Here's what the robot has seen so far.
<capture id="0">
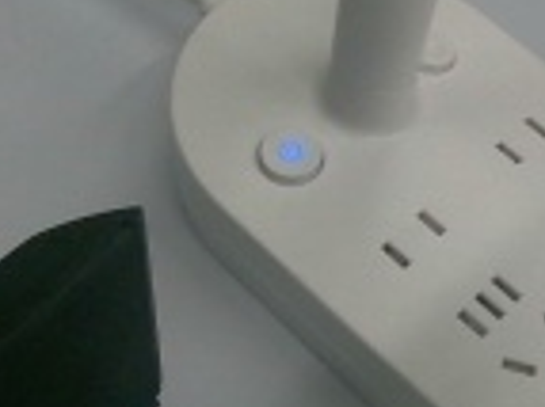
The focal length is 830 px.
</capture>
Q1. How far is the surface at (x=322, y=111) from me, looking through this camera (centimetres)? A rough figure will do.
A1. 21

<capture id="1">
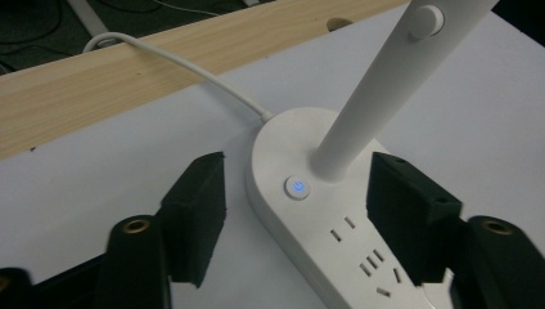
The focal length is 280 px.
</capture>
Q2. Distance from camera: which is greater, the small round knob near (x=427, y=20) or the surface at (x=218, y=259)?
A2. surface at (x=218, y=259)

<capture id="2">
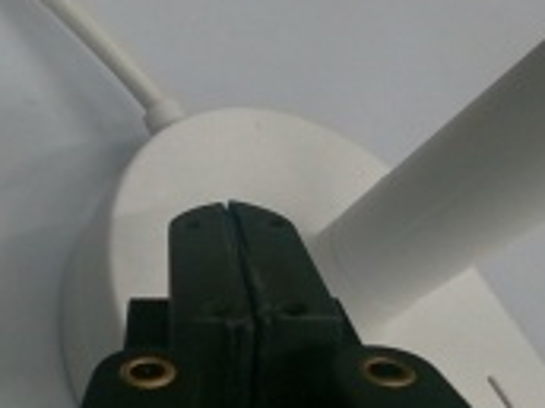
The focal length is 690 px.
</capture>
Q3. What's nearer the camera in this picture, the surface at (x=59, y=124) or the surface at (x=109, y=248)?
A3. surface at (x=109, y=248)

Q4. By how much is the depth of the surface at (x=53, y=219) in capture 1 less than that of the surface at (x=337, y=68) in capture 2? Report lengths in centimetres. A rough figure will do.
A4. 9

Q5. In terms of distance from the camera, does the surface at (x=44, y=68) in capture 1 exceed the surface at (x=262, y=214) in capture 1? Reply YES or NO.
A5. YES

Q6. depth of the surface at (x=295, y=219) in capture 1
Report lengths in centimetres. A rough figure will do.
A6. 16

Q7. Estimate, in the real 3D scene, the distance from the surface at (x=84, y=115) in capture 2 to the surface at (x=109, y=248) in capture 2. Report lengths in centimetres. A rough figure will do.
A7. 6

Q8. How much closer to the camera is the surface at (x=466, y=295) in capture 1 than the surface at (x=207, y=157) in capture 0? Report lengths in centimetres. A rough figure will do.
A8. 14

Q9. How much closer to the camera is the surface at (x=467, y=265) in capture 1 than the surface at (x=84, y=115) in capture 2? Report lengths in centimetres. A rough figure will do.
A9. 11

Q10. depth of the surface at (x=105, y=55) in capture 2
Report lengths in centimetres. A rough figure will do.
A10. 17

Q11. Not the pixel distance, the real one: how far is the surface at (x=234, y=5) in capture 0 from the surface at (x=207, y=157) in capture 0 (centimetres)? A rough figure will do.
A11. 5

